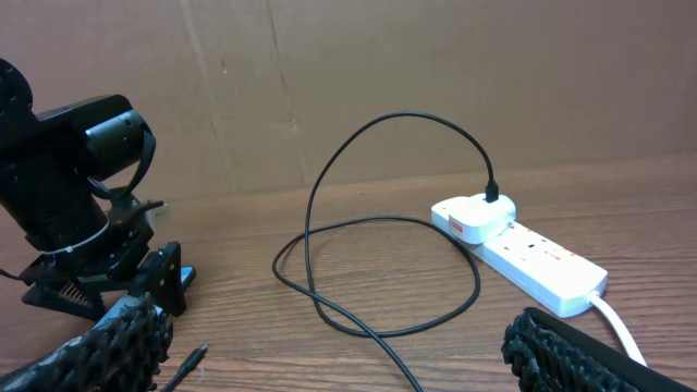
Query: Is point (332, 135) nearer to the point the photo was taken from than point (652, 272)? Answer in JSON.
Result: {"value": false}
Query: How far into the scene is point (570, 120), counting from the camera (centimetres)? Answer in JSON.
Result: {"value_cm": 55}
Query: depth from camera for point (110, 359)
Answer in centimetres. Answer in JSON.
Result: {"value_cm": 7}
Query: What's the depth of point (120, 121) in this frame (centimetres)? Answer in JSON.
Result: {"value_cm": 33}
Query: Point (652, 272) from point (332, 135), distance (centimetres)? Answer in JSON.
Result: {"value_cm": 46}
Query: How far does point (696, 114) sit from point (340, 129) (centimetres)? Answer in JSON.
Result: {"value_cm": 54}
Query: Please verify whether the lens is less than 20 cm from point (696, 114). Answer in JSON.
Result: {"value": false}
